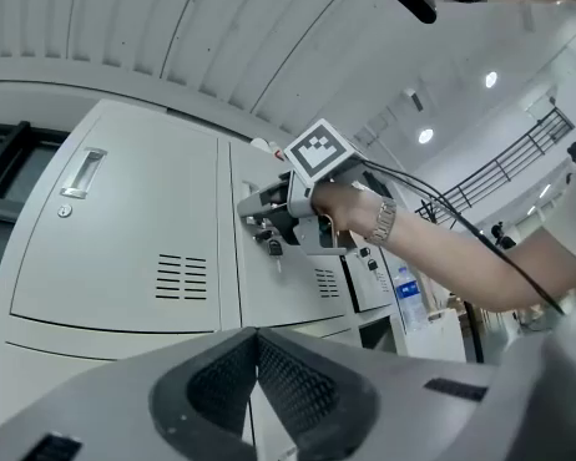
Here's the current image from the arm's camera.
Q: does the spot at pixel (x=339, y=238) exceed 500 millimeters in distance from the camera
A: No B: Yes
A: A
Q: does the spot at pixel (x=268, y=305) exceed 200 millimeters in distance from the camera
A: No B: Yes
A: B
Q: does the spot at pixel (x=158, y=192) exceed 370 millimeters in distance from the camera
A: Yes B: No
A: B
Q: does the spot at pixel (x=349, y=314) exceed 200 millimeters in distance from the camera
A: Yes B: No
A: A
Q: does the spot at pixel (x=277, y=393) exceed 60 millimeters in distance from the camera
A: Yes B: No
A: A
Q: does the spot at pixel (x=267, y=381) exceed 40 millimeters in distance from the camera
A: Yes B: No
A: A
